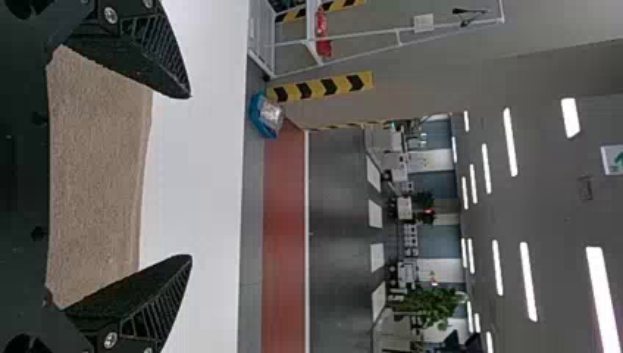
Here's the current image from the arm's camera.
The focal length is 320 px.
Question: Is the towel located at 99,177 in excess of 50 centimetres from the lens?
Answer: no

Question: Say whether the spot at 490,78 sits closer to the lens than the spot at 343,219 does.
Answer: yes

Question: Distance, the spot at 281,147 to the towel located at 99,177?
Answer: 243 centimetres

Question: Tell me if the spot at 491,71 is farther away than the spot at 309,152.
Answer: no

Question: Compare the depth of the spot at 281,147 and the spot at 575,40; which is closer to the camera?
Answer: the spot at 575,40

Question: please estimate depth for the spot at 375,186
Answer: 784 centimetres

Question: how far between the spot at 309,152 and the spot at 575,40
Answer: 227 centimetres

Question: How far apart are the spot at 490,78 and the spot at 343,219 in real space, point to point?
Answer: 284 centimetres

